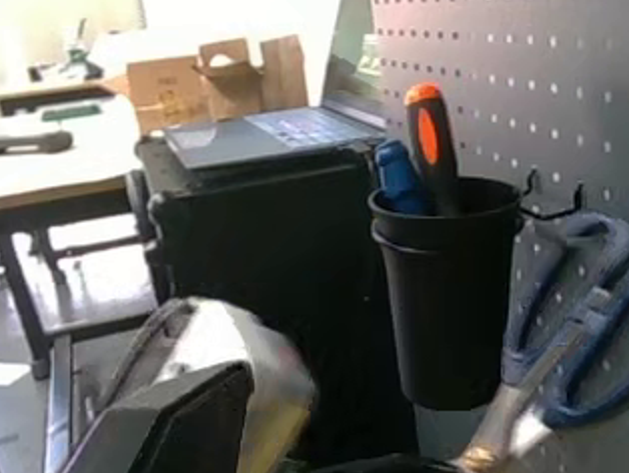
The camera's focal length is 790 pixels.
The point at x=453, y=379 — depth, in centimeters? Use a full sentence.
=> The point at x=453, y=379 sits 42.0 cm from the camera.
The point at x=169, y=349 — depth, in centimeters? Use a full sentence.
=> The point at x=169, y=349 sits 25.5 cm from the camera.
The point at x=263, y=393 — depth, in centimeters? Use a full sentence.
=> The point at x=263, y=393 sits 22.4 cm from the camera.
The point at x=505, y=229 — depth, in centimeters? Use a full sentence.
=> The point at x=505, y=229 sits 39.4 cm from the camera.
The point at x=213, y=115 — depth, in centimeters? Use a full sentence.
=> The point at x=213, y=115 sits 137.2 cm from the camera.
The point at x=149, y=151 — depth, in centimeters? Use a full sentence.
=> The point at x=149, y=151 sits 111.9 cm from the camera.
